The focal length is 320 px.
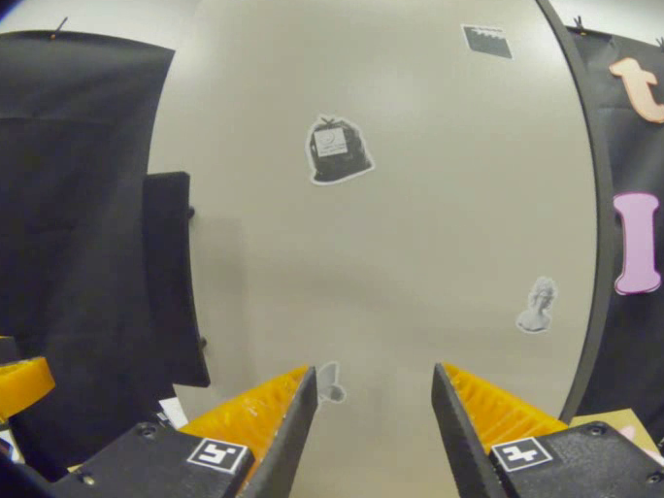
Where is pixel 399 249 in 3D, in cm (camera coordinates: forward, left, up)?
(23.3, -5.1, 0.0)

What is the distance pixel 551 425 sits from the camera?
7.1cm

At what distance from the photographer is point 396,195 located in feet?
0.758

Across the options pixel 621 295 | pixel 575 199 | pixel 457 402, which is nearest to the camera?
pixel 457 402

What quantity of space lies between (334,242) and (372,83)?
0.509 ft

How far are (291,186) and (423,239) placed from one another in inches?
4.44

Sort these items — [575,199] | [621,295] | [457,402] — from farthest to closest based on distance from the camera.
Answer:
[621,295], [575,199], [457,402]

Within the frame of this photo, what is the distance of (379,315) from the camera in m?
0.238

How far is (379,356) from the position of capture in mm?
240

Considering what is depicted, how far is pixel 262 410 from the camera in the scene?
4.28 inches

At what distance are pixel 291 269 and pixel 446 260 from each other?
121 millimetres

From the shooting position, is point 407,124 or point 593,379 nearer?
point 407,124

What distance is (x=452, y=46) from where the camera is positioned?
21.5cm

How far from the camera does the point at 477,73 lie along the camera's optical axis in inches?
8.46

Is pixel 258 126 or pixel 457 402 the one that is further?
pixel 258 126

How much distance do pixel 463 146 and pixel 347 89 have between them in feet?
0.363

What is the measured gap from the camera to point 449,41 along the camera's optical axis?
8.46 inches

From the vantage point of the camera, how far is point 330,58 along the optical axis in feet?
0.752

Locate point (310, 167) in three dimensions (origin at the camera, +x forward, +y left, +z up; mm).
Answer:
(237, 18, 72)

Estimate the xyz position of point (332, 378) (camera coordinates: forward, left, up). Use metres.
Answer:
(0.245, 0.002, -0.124)

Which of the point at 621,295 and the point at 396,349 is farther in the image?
the point at 621,295

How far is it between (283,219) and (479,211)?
0.155 meters

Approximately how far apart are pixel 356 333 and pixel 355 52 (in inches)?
10.87
